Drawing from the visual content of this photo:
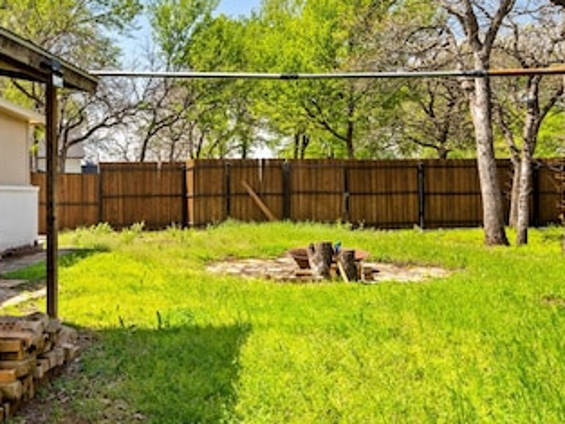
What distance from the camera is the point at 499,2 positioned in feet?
43.3

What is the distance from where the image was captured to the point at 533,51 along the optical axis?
52.1ft

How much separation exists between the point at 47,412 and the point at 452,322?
12.1 ft

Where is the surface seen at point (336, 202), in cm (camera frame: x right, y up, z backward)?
(143, 26, -1831)

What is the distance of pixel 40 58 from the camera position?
480 centimetres

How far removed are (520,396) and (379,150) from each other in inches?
882

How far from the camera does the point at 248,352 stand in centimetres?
490

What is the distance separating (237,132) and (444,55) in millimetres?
13547

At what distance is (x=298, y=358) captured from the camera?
4.77m

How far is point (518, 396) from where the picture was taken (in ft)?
13.7

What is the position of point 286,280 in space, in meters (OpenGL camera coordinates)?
(0.02, -0.90, -8.67)

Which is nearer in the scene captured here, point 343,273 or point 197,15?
point 343,273

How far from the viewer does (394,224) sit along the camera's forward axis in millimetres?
18656

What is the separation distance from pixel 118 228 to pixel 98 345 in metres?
12.9

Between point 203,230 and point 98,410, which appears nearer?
point 98,410

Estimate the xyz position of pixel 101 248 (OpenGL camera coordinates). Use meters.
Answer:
(-3.37, -0.68, -11.77)

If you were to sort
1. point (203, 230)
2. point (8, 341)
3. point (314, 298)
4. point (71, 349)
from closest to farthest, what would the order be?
point (8, 341) < point (71, 349) < point (314, 298) < point (203, 230)

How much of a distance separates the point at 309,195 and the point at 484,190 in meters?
5.46

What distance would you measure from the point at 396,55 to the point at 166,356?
10.9 meters

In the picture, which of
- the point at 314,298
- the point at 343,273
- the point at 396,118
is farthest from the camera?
the point at 396,118

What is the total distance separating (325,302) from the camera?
22.5 ft

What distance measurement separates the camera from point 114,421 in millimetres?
3599

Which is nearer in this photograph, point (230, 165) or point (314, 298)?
point (314, 298)
